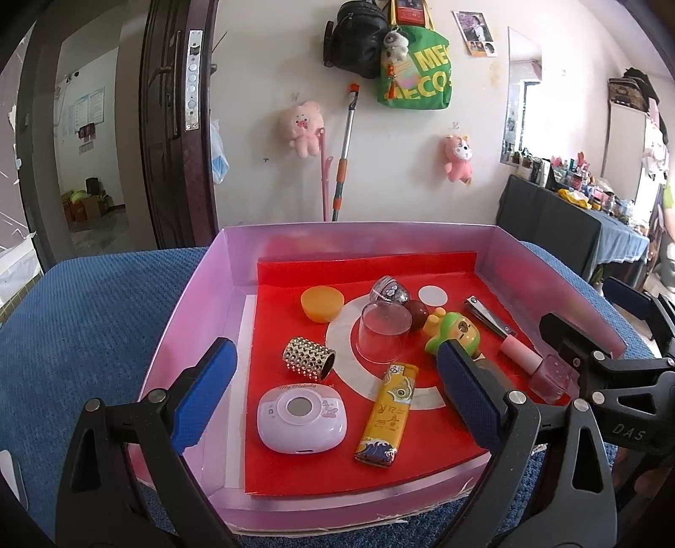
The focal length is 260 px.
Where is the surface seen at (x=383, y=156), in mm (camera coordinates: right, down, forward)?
(217, -508, 1088)

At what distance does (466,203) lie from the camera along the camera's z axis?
1.251m

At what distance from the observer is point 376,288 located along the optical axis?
0.762ft

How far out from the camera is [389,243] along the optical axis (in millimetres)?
264

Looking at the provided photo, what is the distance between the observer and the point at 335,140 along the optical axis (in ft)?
3.392

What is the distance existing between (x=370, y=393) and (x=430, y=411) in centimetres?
4.5

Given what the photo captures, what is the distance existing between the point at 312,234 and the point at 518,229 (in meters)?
1.373

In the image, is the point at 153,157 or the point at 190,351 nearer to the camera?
the point at 190,351

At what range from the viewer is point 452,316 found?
0.183 metres

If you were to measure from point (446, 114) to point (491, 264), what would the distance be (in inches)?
42.45

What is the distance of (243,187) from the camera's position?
43.60 inches

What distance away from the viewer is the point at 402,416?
0.452 ft

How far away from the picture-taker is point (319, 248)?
0.835 ft

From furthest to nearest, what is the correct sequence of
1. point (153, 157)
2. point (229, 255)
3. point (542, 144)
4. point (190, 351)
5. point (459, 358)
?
point (542, 144)
point (153, 157)
point (229, 255)
point (190, 351)
point (459, 358)

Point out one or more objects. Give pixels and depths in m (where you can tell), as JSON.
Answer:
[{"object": "orange cap", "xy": [321, 304], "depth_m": 0.221}, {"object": "dark door", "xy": [176, 127], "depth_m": 0.413}, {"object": "studded silver cylinder", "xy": [307, 361], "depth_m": 0.164}, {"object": "clear cup", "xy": [382, 333]}, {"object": "green toy", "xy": [453, 333]}, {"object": "lilac compact", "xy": [301, 413], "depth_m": 0.125}]

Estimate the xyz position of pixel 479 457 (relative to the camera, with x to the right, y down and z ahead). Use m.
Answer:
(0.092, 0.120, 0.114)

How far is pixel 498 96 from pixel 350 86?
0.805 meters

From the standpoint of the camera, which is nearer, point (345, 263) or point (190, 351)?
point (190, 351)
